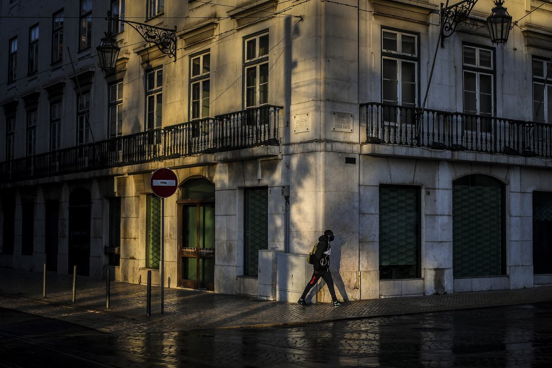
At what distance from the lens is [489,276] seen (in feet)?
68.7

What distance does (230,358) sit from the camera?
418 inches

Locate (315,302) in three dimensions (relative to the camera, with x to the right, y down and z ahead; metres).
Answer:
(0.93, 2.78, 17.90)

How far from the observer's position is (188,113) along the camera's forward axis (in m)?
23.3

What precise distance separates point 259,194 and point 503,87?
775 centimetres

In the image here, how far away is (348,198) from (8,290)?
35.2 feet

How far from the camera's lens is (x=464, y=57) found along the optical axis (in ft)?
68.8

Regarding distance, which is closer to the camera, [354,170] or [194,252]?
[354,170]

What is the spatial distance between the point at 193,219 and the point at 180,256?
121 cm

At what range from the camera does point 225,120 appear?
20.8 meters

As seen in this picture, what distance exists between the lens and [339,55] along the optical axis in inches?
730

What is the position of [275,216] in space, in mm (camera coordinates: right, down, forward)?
(-8, 831, 19358)

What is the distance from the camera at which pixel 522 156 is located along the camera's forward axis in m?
21.3

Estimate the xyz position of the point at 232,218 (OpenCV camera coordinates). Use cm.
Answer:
(-118, 94, 2075)

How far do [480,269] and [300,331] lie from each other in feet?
29.7

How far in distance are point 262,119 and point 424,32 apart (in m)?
4.97

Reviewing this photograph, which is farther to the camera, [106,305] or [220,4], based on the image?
[220,4]

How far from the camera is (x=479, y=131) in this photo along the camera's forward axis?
20.8 metres

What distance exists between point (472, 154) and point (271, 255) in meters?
6.09

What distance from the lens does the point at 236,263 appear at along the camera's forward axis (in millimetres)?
20453
